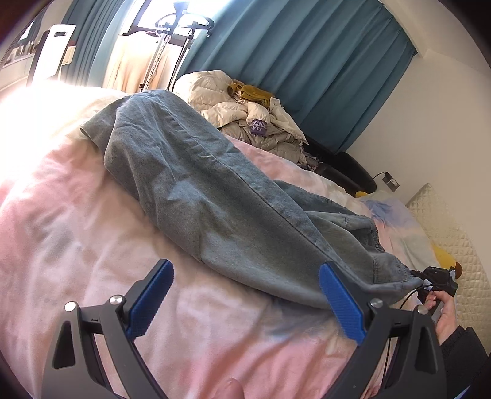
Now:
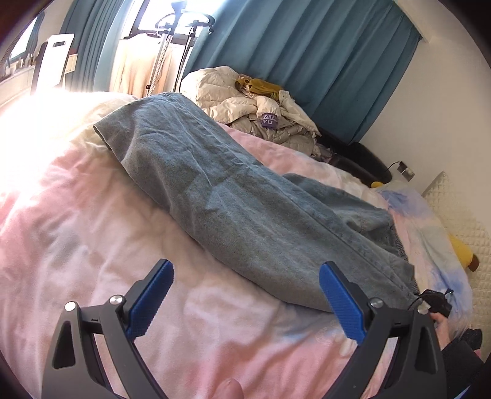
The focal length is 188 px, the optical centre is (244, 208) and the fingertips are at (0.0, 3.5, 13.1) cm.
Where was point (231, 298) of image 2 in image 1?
[222, 298]
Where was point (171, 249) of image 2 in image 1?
[164, 249]
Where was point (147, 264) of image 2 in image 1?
[141, 263]
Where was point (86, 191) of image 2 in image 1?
[81, 187]
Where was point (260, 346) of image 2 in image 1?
[249, 344]
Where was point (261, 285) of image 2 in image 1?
[249, 285]
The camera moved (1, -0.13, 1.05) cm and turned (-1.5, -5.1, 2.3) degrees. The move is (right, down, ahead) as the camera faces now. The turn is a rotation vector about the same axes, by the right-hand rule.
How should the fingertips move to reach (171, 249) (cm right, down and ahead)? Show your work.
Match in image 1: (164, 249)
Lens distortion: too large to triangulate
Depth by eye ≈ 21.0 cm
Right of the camera ≈ -8.8 cm
Down from the camera ≈ 4.9 cm
Offset = (right, down, depth) - fingertips = (-8.8, 4.9, 21.0) - (0.0, 3.5, 13.1) = (-8.8, 1.4, 7.9) cm
Between the fingers? no
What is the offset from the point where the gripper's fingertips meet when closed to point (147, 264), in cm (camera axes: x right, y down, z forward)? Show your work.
Match in image 1: (141, 263)
Lens distortion: too large to triangulate
Depth by eye ≈ 18.0 cm
Right of the camera ≈ -10.7 cm
Down from the camera ≈ 6.1 cm
Offset = (right, down, depth) - fingertips = (-10.7, 6.1, 18.0) - (0.0, 3.5, 13.1) = (-10.7, 2.6, 4.9) cm
Between the fingers? no
